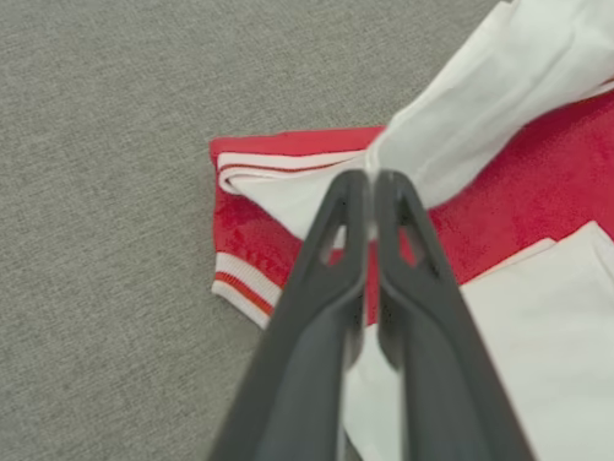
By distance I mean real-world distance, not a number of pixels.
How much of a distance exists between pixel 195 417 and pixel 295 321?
0.143 metres

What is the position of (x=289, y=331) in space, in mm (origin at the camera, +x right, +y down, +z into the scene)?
(-2, 12, 77)

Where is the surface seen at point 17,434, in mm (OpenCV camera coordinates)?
(-91, 64, 203)

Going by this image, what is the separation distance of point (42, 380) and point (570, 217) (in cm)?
20.9

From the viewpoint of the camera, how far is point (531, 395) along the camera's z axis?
0.209 m

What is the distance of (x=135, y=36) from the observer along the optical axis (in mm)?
281

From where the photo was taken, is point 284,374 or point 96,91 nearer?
point 284,374

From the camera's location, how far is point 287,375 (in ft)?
0.237

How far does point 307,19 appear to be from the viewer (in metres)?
0.292

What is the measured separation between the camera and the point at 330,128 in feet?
0.856

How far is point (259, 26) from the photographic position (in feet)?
0.947

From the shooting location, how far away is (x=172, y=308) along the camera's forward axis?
0.223 meters

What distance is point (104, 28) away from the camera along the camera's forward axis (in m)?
0.283

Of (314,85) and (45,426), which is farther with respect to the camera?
(314,85)

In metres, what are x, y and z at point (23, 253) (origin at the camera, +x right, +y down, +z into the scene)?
(-0.104, 0.008, 0.229)

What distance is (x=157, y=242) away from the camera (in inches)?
9.20

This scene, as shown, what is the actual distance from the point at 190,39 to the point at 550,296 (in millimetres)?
196

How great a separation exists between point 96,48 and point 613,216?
244mm

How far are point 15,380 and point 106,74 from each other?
133 millimetres

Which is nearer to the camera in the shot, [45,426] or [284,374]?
[284,374]

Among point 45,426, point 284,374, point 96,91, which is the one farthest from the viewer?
point 96,91

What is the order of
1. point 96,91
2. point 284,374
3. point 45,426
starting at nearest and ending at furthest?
point 284,374, point 45,426, point 96,91

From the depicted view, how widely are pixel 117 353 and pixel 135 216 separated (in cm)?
5.3
